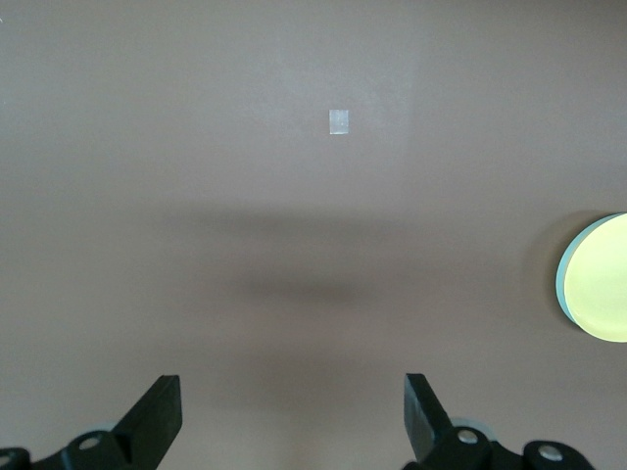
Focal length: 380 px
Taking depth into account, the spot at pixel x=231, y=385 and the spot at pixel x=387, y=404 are 240 mm apart.
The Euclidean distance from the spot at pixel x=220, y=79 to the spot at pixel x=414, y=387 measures 447 mm.
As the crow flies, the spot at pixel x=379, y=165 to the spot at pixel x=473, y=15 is 210 mm.
